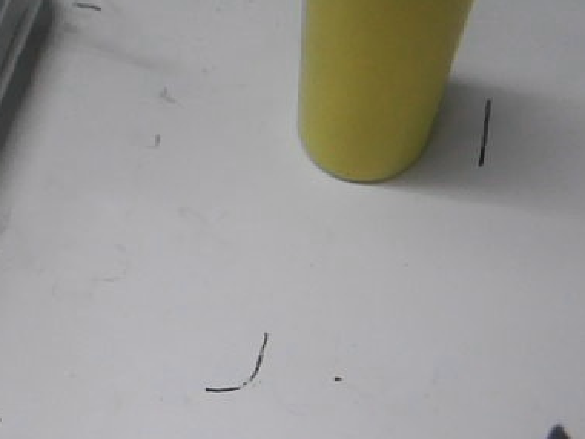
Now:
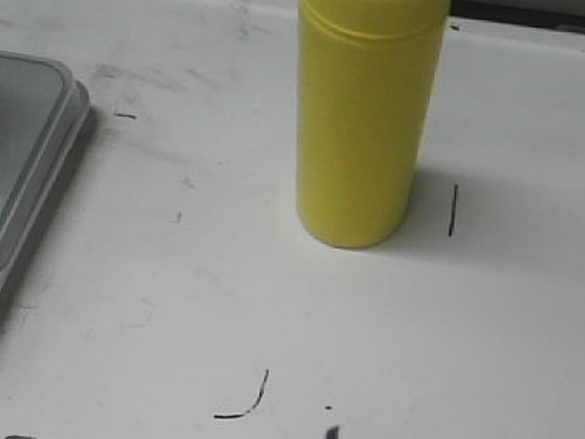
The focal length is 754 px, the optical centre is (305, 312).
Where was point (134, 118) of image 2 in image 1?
[98, 10]
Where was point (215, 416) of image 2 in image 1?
[207, 390]
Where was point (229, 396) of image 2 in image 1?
[222, 365]
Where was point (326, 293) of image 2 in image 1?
[334, 238]
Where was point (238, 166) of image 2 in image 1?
[228, 74]
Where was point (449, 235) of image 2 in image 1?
[479, 164]
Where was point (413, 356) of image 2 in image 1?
[436, 316]
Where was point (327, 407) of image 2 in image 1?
[337, 378]
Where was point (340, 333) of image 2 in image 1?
[351, 288]
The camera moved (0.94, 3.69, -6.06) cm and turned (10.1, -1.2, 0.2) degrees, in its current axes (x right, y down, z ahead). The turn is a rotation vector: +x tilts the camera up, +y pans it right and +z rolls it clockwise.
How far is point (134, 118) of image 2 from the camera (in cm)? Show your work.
Same point in image 1: (98, 10)
Lens distortion: small
Without the rotation = (98, 10) rotated by (-10.1, 1.2, -0.2) degrees = (124, 157)
Parallax in y = 157 - 118 = 39 px
Pixels from centre = 157 - 312 = -155 px
Depth = (focal length * move down - pixels from centre * move ahead) / parallax = (754 * 3.69 - (-155) * (-6.06)) / 39 = (2782.26 - 939.3) / 39 = 1842.96 / 39 = 47.3 cm
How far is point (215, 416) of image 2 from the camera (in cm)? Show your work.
Same point in image 1: (207, 390)
Lens distortion: small
Without the rotation = (207, 390) rotated by (-10.1, 1.2, -0.2) degrees = (220, 528)
Parallax in y = 528 - 416 = 112 px
Pixels from centre = 528 - 312 = 216 px
Depth = (focal length * move down - pixels from centre * move ahead) / parallax = (754 * 3.69 - 216 * (-6.06)) / 112 = (2782.26 - (-1308.96)) / 112 = 4091.22 / 112 = 36.5 cm
